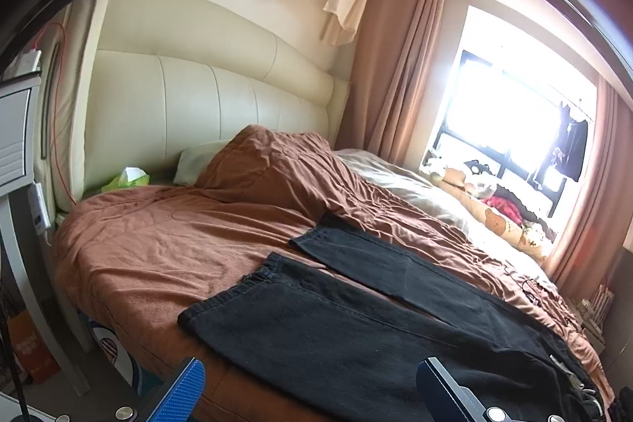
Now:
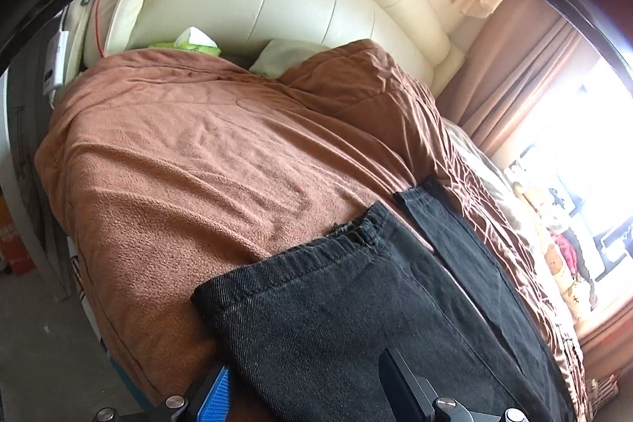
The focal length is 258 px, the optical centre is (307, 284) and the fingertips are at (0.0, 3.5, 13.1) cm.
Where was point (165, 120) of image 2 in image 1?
[135, 244]
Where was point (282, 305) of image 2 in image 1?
[215, 315]
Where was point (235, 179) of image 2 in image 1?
[184, 269]
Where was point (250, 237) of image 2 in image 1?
[198, 294]
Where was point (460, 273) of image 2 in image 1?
[355, 273]
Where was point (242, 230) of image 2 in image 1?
[193, 292]
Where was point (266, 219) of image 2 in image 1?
[205, 284]
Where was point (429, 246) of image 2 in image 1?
[319, 265]
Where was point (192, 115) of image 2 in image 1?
[149, 237]
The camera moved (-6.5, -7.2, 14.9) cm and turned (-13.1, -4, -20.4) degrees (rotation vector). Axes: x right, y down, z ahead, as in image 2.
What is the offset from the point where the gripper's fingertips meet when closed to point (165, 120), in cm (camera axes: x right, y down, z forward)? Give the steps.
Same point in image 1: (135, 244)
Lens distortion: too large to triangulate
Depth ≈ 18.3 cm
Right of the camera ≈ -13.7 cm
Down from the camera ≈ -15.8 cm
From the fingertips = (right, down, depth) - fingertips = (-13.7, -15.8, 18.3) - (0.0, 3.5, 13.1) = (-13.7, -19.3, 5.2) cm
Is that point where the fingertips would close? no
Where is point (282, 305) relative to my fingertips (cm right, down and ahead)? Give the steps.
Same point in image 1: (215, 315)
Lens distortion: small
Without the rotation = (215, 315) rotated by (13.1, 4, 20.4) degrees = (239, 226)
Shift in y = 226 - 305 = -79 px
Pixels from centre = 226 - 284 = -58 px
Depth = (focal length · move down - pixels from centre · move ahead) / shift = (258 · (-7.2) - (-58) · 14.9) / (-79) = (-1857.6 - (-864.2)) / (-79) = -993.4 / (-79) = 12.6 cm
Right of the camera = (x - centre x) · depth / focal length = (282 - 307) · 12.6 / 258 = -1.2 cm
Down from the camera = (y - centre y) · depth / focal length = (305 - 284) · 12.6 / 258 = 1.0 cm
From the fingertips = (right, down, depth) - fingertips = (-1.2, 1.0, 12.6) - (0.0, 3.5, 13.1) = (-1.2, -2.5, -0.5) cm
Is that point where the fingertips would close? no
